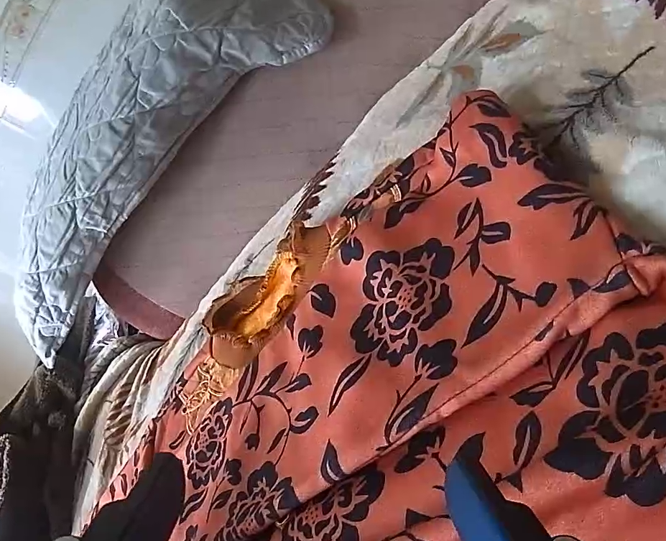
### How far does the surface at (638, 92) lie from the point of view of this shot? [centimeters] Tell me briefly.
19.3cm or so.

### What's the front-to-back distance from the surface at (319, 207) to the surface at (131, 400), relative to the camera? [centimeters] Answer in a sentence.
The surface at (131, 400) is 15.1cm farther back.

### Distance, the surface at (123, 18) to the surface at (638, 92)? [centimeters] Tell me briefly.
roughly 66.8cm

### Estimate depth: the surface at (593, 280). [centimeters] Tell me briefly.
Around 15.0cm.

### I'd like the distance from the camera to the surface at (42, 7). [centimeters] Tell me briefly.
57.7cm.

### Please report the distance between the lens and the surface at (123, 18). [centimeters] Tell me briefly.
54.8cm from the camera.

